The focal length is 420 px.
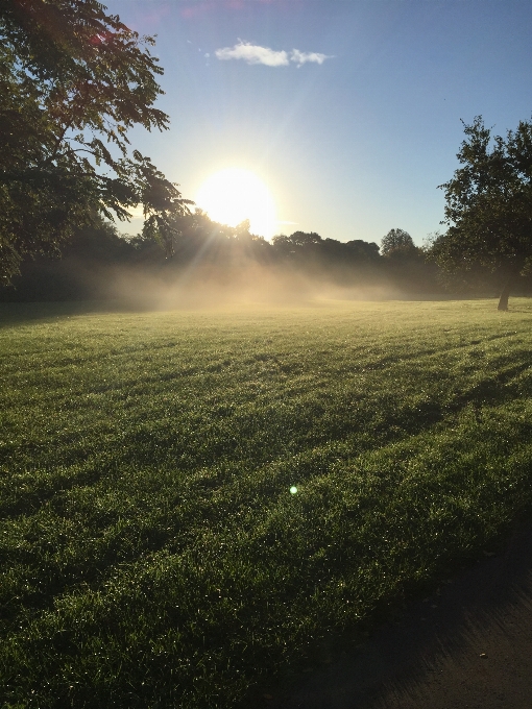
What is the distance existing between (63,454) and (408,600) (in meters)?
5.55

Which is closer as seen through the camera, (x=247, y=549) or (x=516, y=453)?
(x=247, y=549)

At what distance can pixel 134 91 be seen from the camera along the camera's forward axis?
10.9 meters

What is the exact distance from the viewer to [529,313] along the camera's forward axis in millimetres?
28234

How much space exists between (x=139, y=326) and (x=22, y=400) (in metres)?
13.3

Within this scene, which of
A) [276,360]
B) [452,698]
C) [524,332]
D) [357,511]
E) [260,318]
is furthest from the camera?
[260,318]

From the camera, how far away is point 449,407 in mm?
8945

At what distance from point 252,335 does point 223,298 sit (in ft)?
157

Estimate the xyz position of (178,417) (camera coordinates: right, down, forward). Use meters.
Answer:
(-1.73, 1.25, 8.27)

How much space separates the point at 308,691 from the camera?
316 centimetres

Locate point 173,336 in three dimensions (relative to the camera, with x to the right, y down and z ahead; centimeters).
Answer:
(-403, -80, 1817)

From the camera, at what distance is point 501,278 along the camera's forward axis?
61625 millimetres

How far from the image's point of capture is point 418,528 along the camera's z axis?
4957 mm

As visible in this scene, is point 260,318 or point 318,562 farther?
point 260,318

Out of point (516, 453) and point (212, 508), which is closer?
point (212, 508)

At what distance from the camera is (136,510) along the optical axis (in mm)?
5332

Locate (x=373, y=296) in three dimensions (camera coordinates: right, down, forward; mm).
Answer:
(18634, -9992, 71812)

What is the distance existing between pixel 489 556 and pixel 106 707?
157 inches

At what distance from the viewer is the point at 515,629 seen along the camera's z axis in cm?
367

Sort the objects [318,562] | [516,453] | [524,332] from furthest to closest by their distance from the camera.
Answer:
1. [524,332]
2. [516,453]
3. [318,562]

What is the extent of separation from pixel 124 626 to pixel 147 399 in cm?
608

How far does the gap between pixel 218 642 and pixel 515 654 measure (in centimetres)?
245

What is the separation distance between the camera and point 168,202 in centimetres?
995
